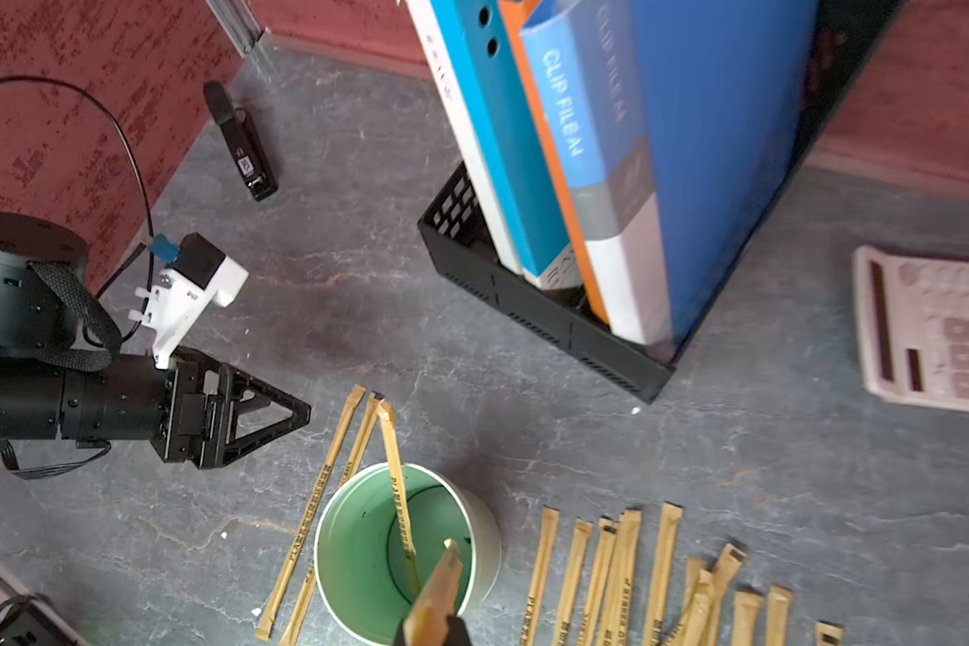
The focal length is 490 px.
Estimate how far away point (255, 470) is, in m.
0.512
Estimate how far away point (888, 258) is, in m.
0.406
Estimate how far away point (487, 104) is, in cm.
26.9
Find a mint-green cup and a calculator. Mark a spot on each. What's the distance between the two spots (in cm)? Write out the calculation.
Mint-green cup: at (357, 544), depth ≈ 38.0 cm
Calculator: at (952, 331), depth ≈ 38.6 cm
Offset across the image ≈ 49.9 cm
Depth offset = 38.6 − 38.0 = 0.6 cm
Distance = √(offset across the image² + depth offset²) = √(49.9² + 0.6²) = 49.9 cm
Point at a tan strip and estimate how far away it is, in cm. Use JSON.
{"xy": [357, 391], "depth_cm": 51.0}
